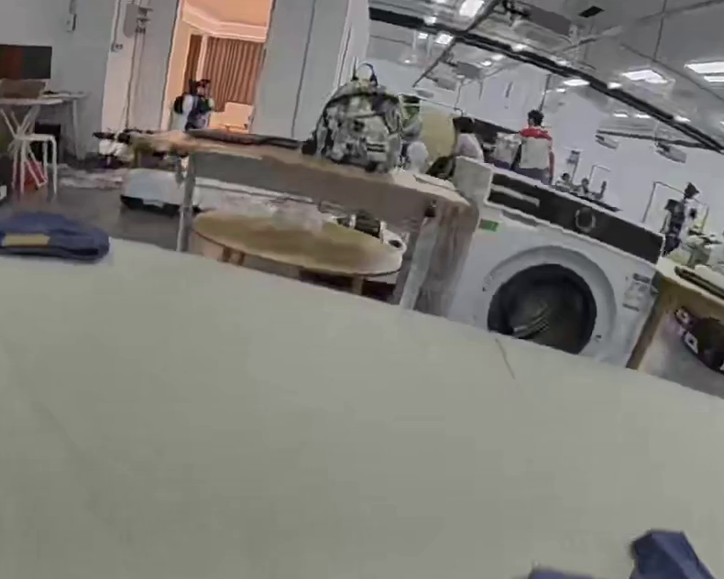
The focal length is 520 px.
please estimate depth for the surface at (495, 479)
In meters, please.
0.53 m
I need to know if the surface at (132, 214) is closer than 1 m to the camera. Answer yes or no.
no
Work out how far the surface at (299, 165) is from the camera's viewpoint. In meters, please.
1.47 m
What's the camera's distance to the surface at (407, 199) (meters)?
1.58 m
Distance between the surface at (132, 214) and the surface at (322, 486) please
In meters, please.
3.54 m
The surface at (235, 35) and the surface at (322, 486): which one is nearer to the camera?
the surface at (322, 486)
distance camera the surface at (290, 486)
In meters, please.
0.42 m
